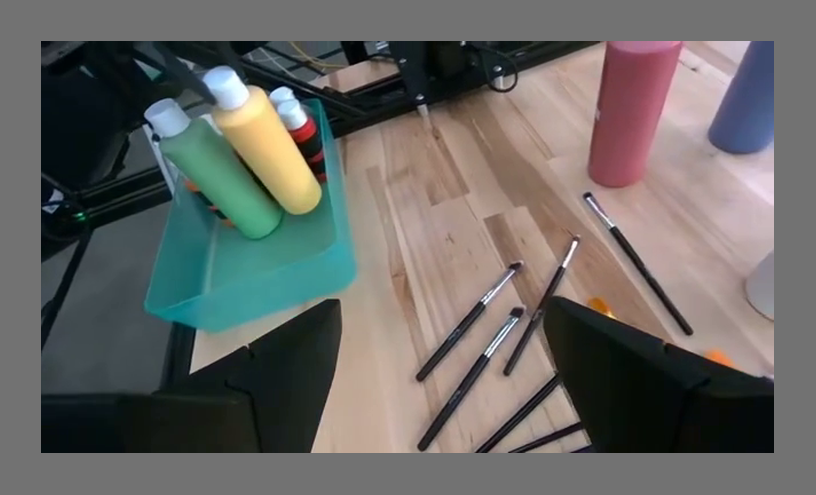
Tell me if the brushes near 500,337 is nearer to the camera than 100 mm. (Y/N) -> N
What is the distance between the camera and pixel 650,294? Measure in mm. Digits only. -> 290
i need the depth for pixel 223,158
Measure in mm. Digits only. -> 357
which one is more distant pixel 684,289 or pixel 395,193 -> pixel 395,193
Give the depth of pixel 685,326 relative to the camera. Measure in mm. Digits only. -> 268
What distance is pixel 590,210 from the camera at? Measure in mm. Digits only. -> 349
